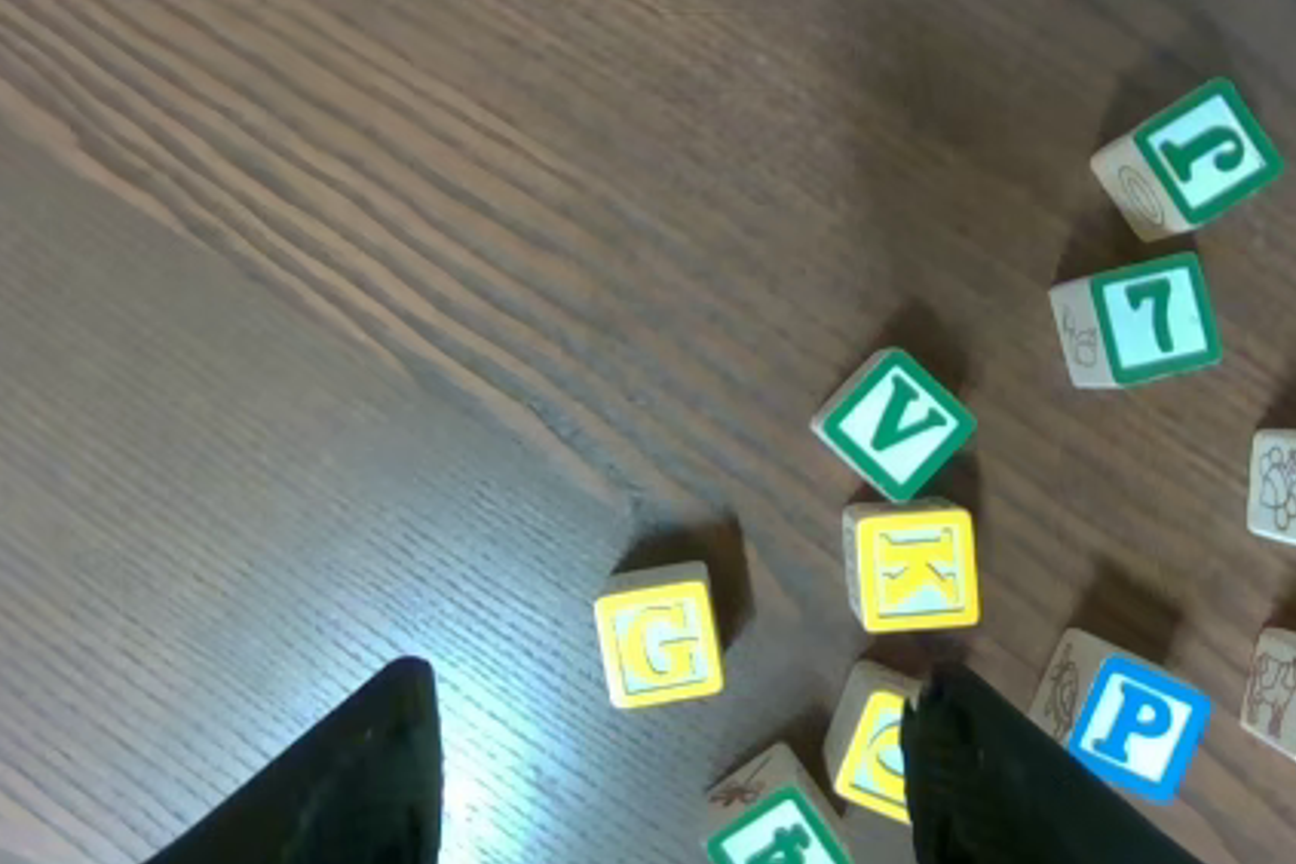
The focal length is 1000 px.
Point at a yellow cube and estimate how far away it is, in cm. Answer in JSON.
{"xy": [654, 605], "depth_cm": 26.1}
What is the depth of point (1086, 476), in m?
0.29
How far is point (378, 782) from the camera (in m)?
0.08
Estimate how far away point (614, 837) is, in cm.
29.0
